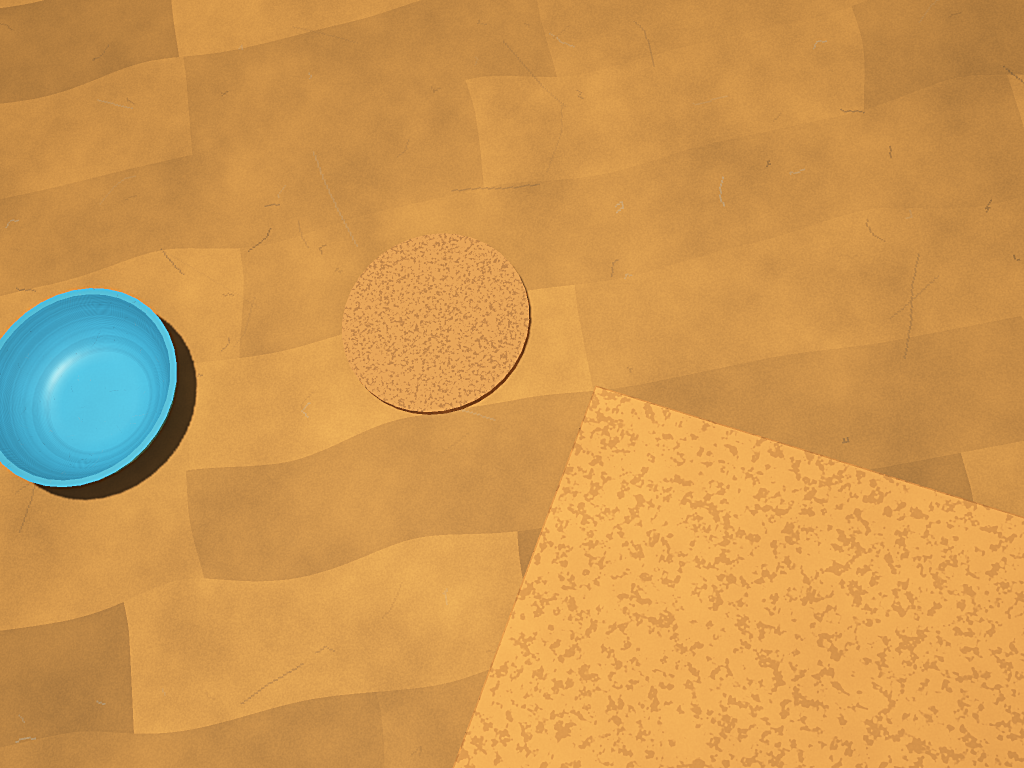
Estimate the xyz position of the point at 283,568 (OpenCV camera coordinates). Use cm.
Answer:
(-9.8, 7.9, 58.4)

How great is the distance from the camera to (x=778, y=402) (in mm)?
572

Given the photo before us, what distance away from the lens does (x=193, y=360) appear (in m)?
0.624

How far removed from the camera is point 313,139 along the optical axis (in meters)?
0.652

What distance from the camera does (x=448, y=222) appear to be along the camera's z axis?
625mm

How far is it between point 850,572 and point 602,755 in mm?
116

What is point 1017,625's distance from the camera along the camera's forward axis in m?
0.497

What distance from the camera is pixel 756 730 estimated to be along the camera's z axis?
0.500 m

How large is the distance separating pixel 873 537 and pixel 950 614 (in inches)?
1.54

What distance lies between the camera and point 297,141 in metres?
0.653

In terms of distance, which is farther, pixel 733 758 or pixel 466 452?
pixel 466 452

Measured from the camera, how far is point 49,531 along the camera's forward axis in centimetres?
60.8

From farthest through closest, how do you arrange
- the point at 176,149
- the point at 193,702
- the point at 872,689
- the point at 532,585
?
the point at 176,149, the point at 193,702, the point at 532,585, the point at 872,689

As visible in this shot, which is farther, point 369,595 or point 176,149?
point 176,149

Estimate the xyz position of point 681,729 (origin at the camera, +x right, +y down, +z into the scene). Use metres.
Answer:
(0.063, 0.128, 0.505)

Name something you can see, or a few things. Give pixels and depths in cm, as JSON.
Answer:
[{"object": "bowl", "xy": [83, 387], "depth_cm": 62.4}]

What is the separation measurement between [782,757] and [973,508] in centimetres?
11.8

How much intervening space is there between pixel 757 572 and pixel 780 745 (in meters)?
0.064
